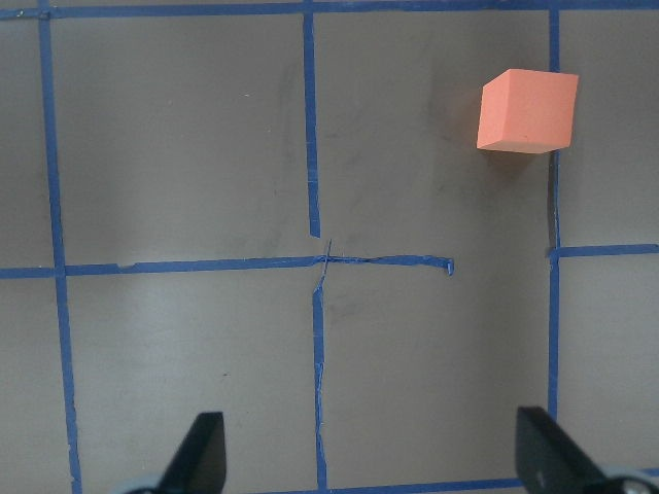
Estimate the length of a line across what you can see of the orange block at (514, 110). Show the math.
Real span: about 7.8 cm
Opposite edges: (481, 107), (572, 116)
Apparent span = sqrt((572 - 481)^2 + (116 - 107)^2) = 91 px
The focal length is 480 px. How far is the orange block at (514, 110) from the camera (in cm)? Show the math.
Distance = focal length * real span / apparent span = 480 * 7.8 / 91 = 41.1 cm
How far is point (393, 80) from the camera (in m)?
0.45
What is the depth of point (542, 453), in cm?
12.7
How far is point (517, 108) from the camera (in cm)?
39.5
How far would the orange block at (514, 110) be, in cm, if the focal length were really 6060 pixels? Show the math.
Distance = focal length * real span / apparent span = 6060 * 7.8 / 91 = 519.4 cm
